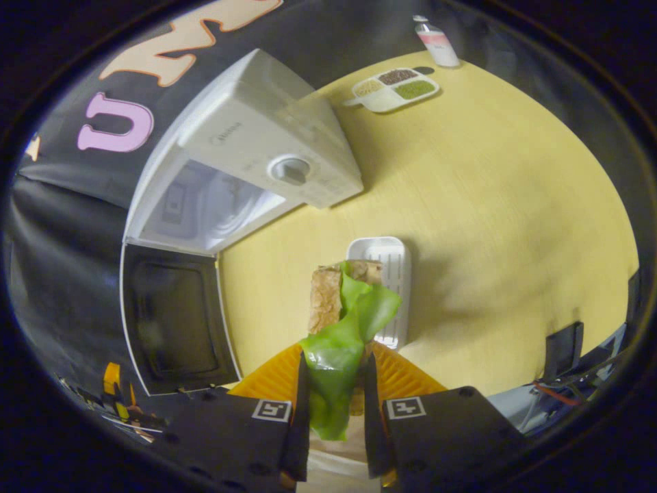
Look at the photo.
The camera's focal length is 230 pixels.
camera-to-surface at (486, 161) distance (centimetres): 22.2
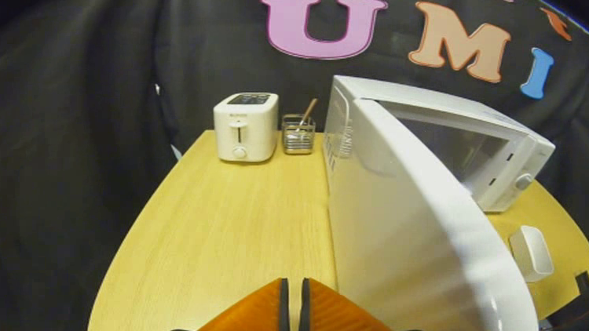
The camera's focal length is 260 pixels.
camera-to-surface at (357, 281) distance (centimetres): 22.0
